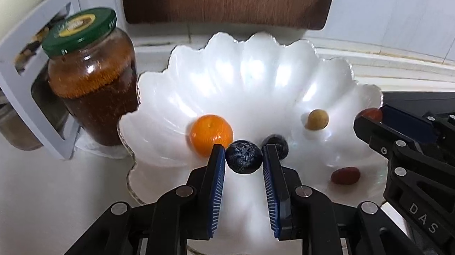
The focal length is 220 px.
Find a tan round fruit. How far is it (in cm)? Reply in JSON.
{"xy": [318, 119], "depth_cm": 25.0}
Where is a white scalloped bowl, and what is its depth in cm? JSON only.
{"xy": [232, 71], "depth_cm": 29.5}
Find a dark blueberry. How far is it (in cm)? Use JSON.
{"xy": [243, 157], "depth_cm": 11.9}
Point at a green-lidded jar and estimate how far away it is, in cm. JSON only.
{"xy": [92, 81], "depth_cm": 15.9}
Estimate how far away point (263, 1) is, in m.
0.245
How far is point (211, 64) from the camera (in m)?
0.279
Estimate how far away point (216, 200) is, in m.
0.078
